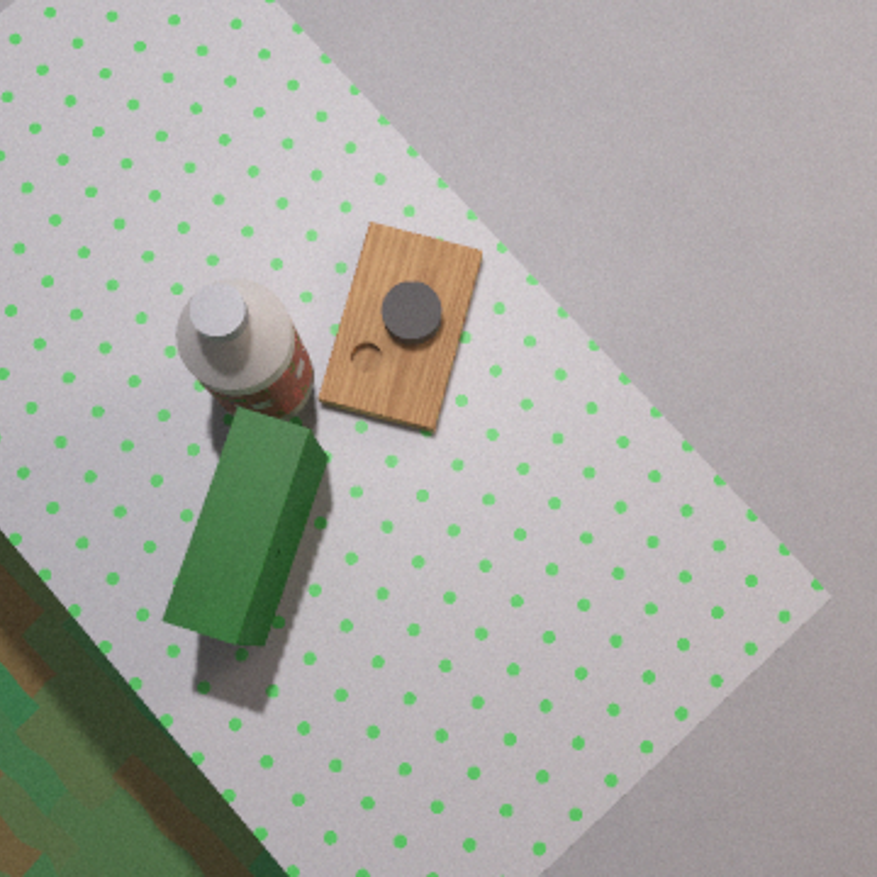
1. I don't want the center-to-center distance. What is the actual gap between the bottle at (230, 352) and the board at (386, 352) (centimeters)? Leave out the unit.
0.7
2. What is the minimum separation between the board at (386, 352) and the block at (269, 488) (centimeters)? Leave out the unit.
3.3
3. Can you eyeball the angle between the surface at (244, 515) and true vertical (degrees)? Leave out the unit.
90
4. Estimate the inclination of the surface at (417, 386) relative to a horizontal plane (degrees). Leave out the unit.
0
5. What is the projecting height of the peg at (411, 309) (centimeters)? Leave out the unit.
1.6
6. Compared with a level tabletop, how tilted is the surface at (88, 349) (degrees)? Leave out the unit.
0
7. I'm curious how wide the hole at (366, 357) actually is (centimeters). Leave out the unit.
2.1
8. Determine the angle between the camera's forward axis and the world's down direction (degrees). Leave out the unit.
10
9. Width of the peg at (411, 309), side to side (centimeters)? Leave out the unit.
4.0
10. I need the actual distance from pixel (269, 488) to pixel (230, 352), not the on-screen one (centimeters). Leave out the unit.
8.2
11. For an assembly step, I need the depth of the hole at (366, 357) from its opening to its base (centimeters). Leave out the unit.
0.9
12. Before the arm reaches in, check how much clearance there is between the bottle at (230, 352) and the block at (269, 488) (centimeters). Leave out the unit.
0.8
